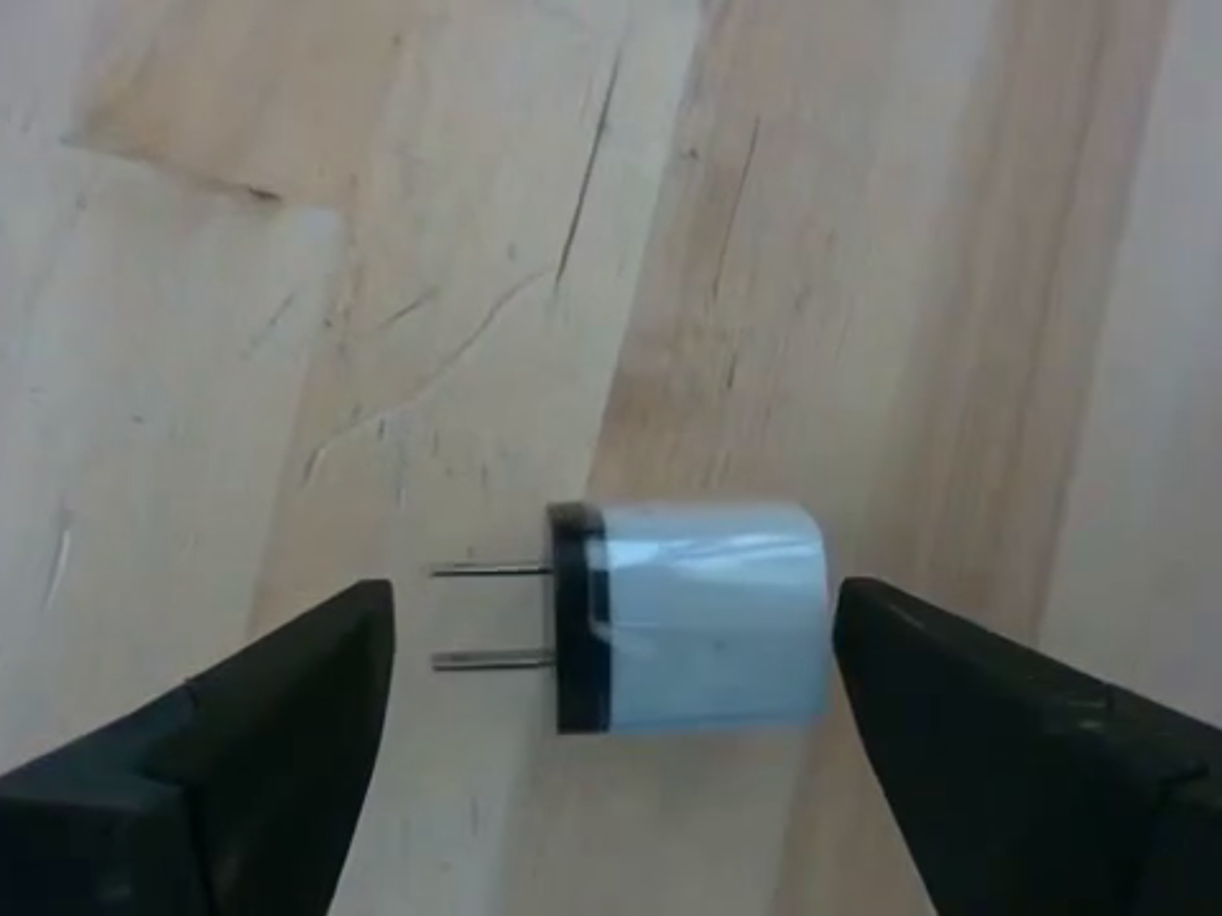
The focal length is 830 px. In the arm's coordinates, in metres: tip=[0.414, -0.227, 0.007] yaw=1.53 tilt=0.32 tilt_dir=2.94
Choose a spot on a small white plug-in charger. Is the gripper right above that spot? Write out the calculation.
Small white plug-in charger: at (687, 621)
Where the gripper would land: (622, 610)
Offset right in the picture ~ 0.007 m
Offset up in the picture ~ 0.001 m
Picture right, in the arm's axes = (cos(yaw), sin(yaw)) = (cos(1.53), sin(1.53)) = (0.041, 0.999)
Picture up, in the arm's axes = (-sin(yaw), cos(yaw)) = (-0.999, 0.041)
Move = offset right * picture right + offset up * picture up = 0.007 * (0.041, 0.999) + 0.001 * (-0.999, 0.041) = (-0.001, 0.007) m
Target = tip + move = (0.414, -0.227) + (-0.001, 0.007) = (0.413, -0.220) m
Distance to move = sqrt((-0.001)**2 + 0.007**2) = 0.007 m
Lined up (within 0.02 m)? 0.007 < 0.02, so yes
